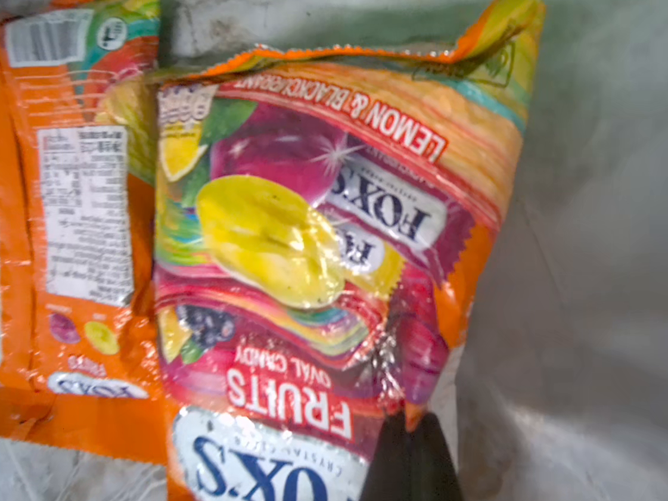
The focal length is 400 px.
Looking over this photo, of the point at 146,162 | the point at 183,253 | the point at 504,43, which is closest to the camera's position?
the point at 504,43

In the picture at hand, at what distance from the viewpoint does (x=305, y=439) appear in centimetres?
9.3

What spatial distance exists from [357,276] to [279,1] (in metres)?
0.102

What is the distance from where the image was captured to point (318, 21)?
0.429ft

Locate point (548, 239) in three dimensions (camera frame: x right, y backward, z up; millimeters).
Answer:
(62, -106, 3)

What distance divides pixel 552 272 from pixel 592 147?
0.035 meters

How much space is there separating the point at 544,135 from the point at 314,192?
0.067 meters

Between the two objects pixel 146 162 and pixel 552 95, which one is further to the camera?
pixel 146 162

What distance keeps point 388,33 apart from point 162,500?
8.08 inches

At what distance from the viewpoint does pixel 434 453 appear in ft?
0.264

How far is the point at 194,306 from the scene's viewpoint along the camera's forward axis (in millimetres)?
106

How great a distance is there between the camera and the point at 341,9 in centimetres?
12.6

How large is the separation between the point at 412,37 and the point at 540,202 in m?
0.061

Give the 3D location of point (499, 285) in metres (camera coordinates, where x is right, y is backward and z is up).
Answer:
(0.050, -0.115, -0.010)

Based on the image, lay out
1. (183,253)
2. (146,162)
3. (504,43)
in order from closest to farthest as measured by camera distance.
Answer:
(504,43) → (183,253) → (146,162)

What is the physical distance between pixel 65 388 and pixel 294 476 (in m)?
0.141

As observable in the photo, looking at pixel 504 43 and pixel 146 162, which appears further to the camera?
pixel 146 162

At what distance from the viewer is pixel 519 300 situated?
0.113 m

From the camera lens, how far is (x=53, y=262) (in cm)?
18.5

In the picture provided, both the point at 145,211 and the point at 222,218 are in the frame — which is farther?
the point at 145,211

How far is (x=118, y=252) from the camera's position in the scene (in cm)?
16.0

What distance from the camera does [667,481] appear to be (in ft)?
0.332

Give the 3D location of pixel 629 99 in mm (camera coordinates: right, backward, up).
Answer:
(77, -90, 37)
